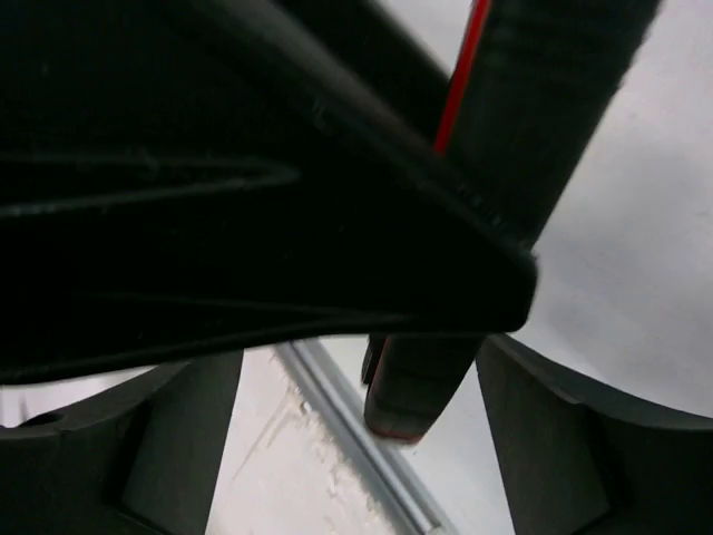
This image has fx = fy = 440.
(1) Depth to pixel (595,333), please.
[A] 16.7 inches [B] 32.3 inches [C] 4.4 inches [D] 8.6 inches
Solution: D
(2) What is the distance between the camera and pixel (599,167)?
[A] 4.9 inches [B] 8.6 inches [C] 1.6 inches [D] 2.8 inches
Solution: B
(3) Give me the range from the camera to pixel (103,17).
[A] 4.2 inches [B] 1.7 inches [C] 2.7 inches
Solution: B
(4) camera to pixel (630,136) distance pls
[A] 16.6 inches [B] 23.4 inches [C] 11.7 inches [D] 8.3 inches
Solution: D
